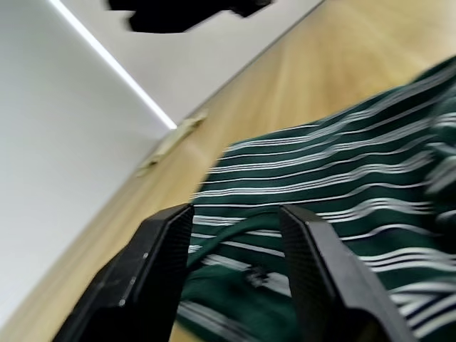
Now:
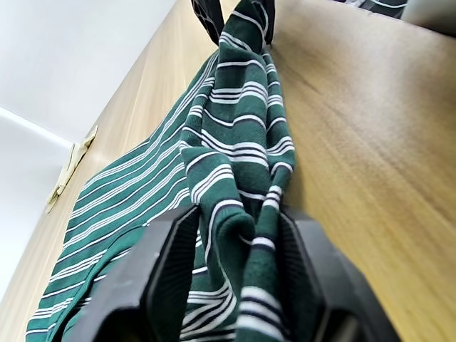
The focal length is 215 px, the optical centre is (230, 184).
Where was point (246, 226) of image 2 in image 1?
moved
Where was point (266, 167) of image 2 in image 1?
out of view
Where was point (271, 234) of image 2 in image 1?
moved
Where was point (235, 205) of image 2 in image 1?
out of view
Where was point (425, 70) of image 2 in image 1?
out of view
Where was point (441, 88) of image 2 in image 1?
out of view
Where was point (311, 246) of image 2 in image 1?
on the gripper
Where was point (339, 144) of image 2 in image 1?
out of view
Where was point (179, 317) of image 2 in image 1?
on the gripper
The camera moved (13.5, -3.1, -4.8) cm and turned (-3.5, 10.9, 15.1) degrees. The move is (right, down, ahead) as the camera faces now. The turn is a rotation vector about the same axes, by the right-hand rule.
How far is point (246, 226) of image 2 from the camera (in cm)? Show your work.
In image 1: it moved, so can't triangulate
Depth by eye ≈ 8.5 cm
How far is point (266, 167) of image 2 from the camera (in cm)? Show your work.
In image 1: out of view, so can't triangulate
Depth by eye ≈ 10.8 cm
